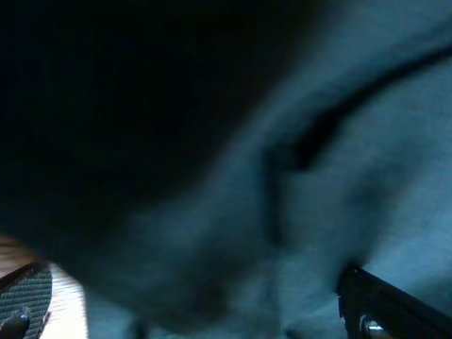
How far off is the dark fabric at column 228, row 144 from the fingertips in each gripper direction? Measure in m. Reply in plain English. The dark fabric at column 228, row 144 is 0.009 meters to the right, 0.041 meters up and 0.007 meters forward.
